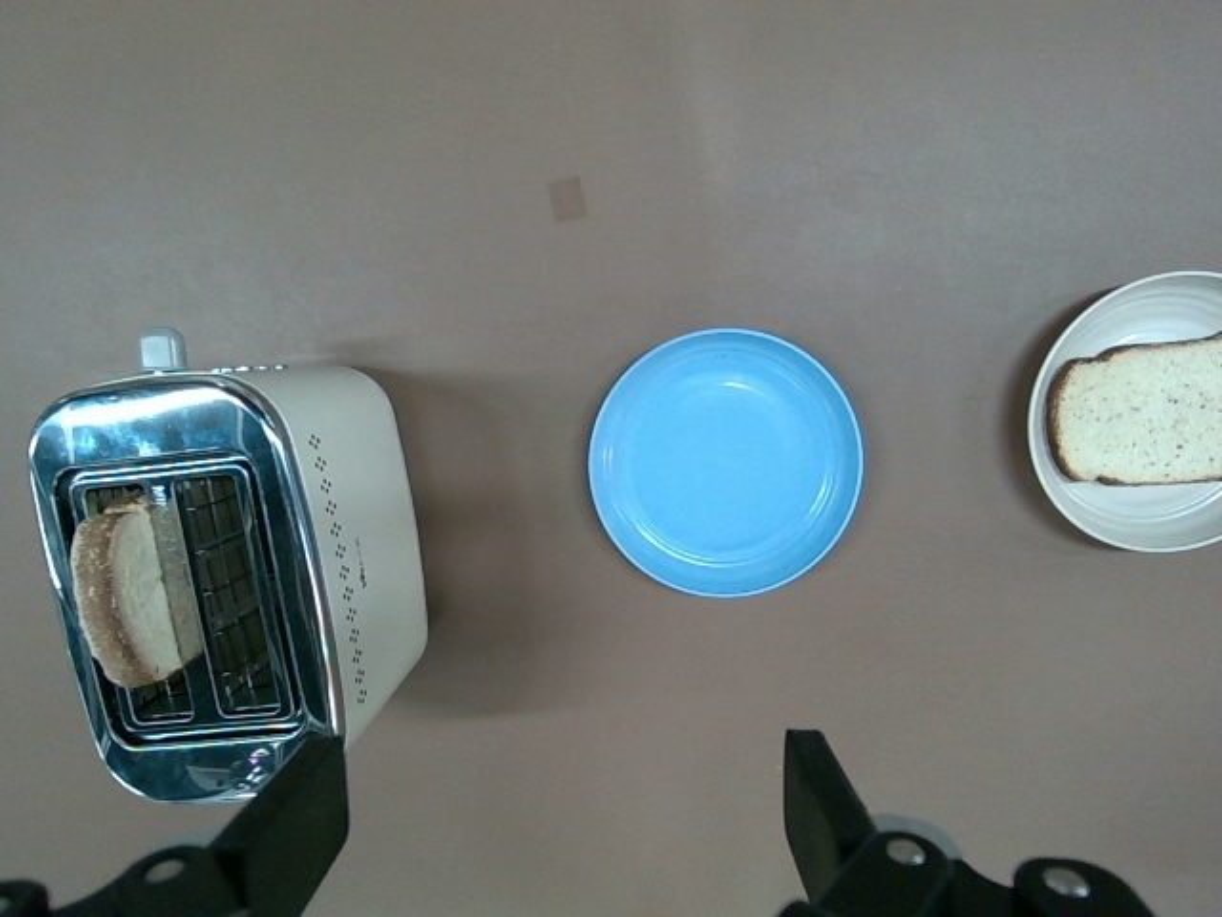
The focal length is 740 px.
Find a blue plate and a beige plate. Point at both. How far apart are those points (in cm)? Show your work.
Blue plate: at (724, 463), depth ≈ 55.6 cm
Beige plate: at (1146, 516), depth ≈ 54.2 cm
Difference in the image plane ≈ 31.3 cm
Depth difference = 55.6 − 54.2 = 1.4 cm
Total distance = √(difference in the image plane² + depth difference²) = √(31.3² + 1.4²) = 31.3 cm
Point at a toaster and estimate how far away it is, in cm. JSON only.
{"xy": [365, 554], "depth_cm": 46.9}
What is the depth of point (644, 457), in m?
0.556
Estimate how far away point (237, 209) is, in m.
0.554
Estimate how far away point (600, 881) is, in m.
0.629
